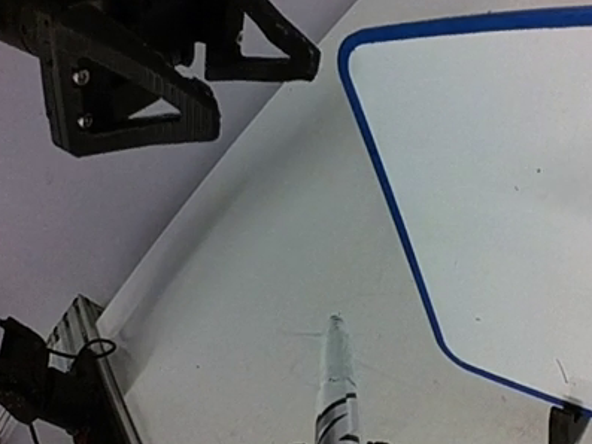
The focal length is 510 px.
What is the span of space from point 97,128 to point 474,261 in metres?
0.182

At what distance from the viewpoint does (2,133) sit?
0.572 meters

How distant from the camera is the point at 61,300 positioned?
684 millimetres

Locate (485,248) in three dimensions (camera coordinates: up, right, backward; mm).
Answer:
(-12, 85, -219)

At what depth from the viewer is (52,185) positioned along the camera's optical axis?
62.8cm

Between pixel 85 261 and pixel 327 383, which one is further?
pixel 85 261

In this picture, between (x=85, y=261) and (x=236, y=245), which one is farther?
(x=85, y=261)

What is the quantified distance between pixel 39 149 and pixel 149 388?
0.329 metres

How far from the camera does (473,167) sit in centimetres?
19.6

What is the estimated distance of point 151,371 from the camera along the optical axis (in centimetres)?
54.2

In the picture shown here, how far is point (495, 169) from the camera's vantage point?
187 mm

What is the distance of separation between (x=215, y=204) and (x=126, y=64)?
0.466 metres

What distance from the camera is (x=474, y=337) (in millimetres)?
269

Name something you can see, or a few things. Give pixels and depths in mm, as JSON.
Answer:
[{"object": "marker", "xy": [336, 404], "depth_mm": 107}]

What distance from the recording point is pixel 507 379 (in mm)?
270

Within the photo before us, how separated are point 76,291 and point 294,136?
0.382m

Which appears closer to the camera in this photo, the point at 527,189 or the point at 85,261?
the point at 527,189

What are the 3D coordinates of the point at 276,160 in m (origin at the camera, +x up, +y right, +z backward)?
(0.074, -0.023, -0.612)
